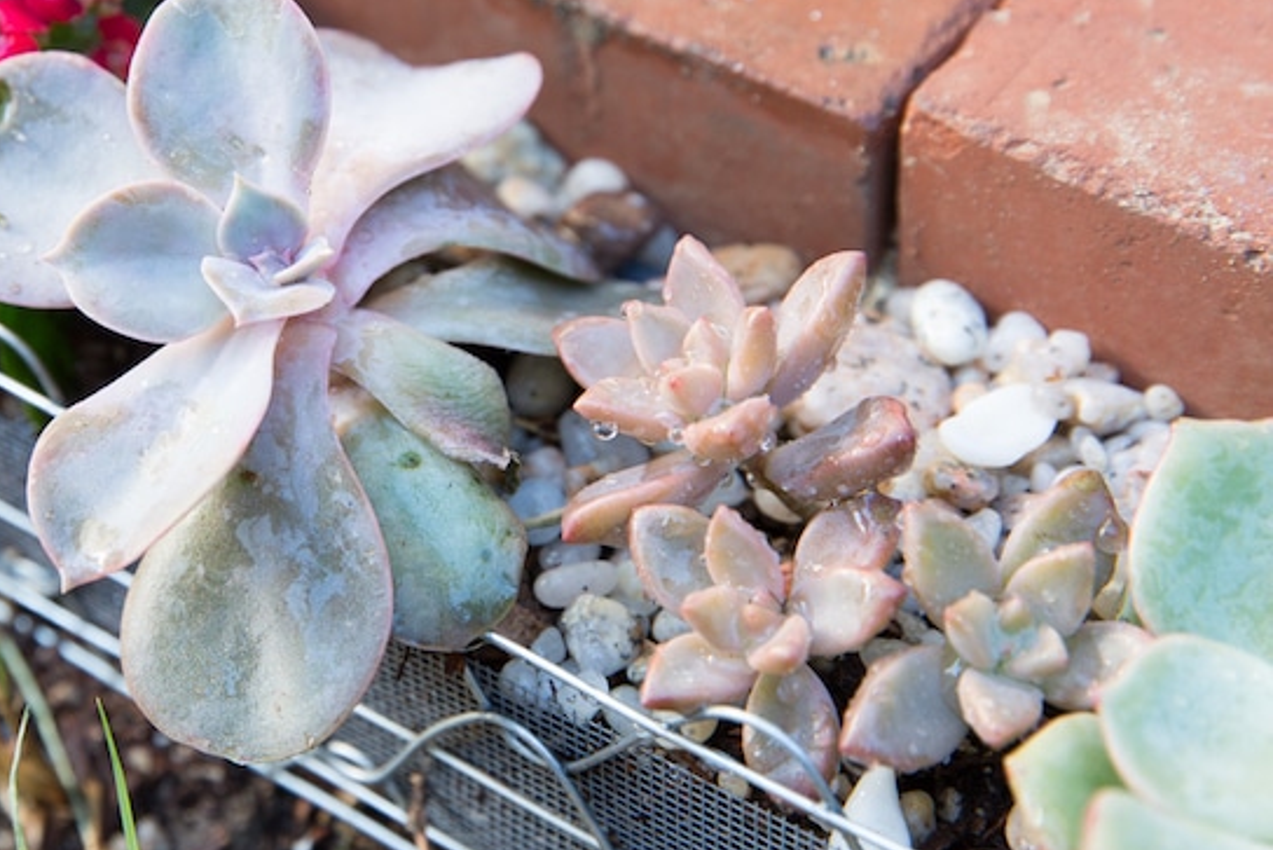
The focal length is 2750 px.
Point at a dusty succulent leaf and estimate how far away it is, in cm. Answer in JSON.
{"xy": [265, 586], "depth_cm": 37.2}
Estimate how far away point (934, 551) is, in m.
0.35
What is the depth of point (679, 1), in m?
0.42
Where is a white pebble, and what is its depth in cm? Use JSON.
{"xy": [874, 818], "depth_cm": 35.8}
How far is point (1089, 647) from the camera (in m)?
0.35
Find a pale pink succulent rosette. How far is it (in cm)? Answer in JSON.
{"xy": [237, 326], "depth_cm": 37.7}
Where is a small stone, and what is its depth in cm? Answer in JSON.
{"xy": [1002, 425], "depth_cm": 38.3}
